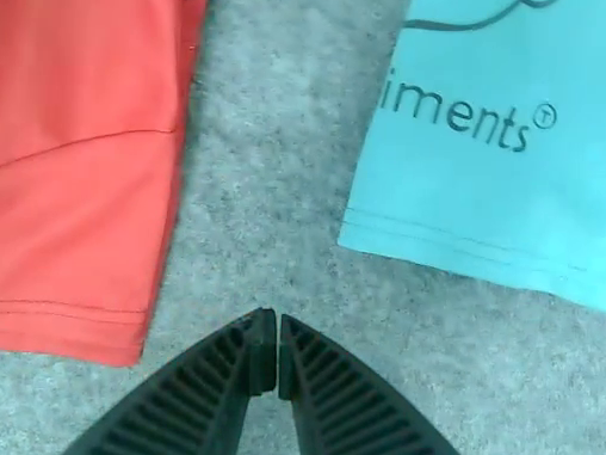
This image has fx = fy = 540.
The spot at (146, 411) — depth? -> 0.095 m
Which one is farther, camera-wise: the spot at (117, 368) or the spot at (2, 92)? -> the spot at (117, 368)
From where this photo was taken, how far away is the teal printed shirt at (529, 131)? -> 0.237 m
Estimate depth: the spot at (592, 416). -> 0.284 m
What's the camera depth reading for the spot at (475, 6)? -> 0.227 m
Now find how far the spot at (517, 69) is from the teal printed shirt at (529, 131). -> 0.027 m
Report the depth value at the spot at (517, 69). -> 0.232 m
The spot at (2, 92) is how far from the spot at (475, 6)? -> 0.201 m
